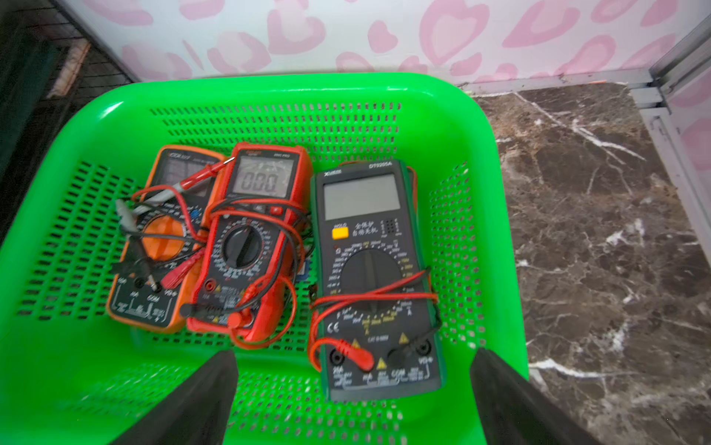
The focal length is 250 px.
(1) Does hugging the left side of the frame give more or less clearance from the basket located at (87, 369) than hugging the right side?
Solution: less
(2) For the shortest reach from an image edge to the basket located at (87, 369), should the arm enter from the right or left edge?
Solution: left
